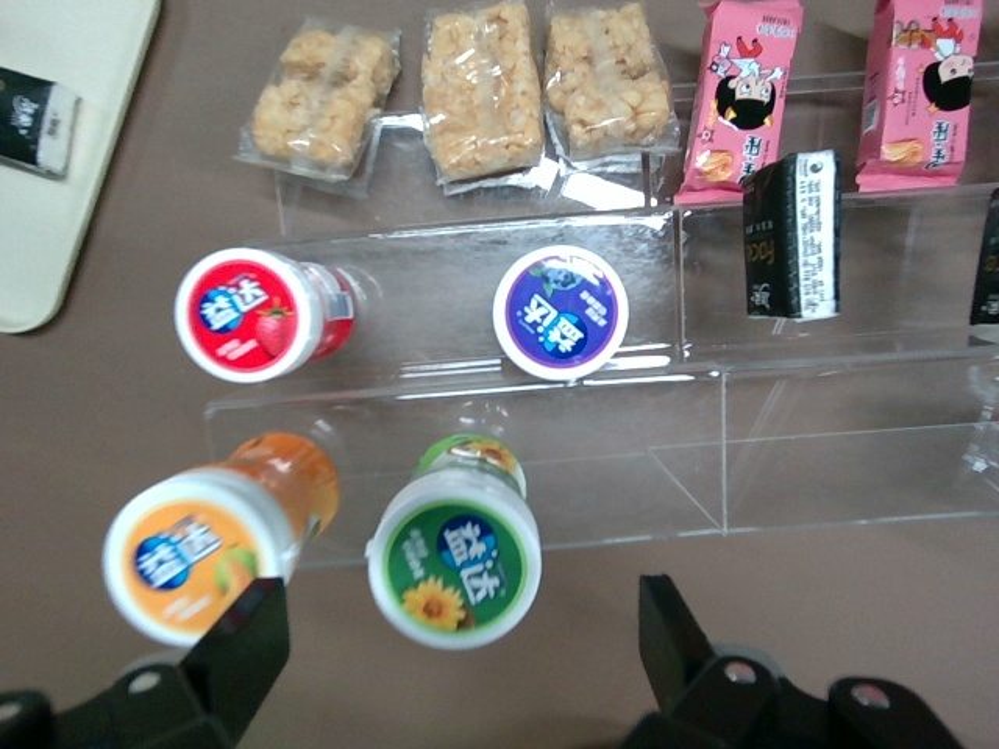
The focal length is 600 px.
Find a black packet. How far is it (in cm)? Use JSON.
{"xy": [792, 195], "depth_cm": 26.5}
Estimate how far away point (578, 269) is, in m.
0.240
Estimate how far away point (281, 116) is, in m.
0.347
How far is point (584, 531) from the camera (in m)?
0.276
